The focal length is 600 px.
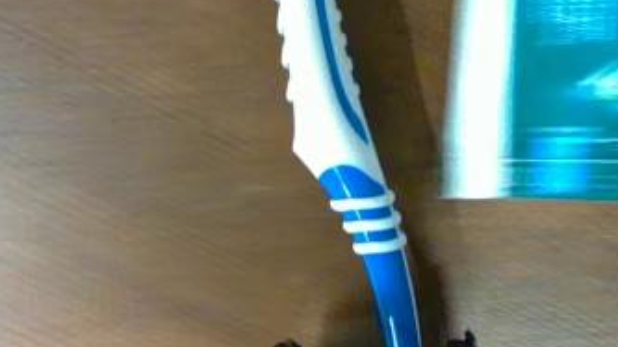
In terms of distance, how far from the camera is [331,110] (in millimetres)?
80

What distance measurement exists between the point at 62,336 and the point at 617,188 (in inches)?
3.58

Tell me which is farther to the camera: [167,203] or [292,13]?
[167,203]

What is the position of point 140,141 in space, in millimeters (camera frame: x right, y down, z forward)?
(-26, -5, 99)

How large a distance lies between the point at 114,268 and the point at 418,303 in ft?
0.17

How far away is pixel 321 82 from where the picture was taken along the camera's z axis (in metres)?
0.08

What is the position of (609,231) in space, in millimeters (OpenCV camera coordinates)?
(50, 10, 96)

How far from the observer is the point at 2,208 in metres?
0.10

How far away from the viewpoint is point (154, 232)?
0.10m

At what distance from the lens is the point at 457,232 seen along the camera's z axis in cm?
9.8

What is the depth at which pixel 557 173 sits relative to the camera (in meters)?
0.08

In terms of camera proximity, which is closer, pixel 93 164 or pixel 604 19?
pixel 604 19

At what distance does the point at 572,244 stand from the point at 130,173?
0.07 m

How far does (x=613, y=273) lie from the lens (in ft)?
0.32

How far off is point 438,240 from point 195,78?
0.05m

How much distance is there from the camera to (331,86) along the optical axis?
80mm

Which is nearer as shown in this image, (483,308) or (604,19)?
(604,19)

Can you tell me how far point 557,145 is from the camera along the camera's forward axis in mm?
81

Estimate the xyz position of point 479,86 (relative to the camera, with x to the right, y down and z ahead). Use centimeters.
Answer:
(2.5, -1.3, 8.5)

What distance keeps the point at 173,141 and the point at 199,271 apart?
2.2cm

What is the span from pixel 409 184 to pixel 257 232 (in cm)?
2.6
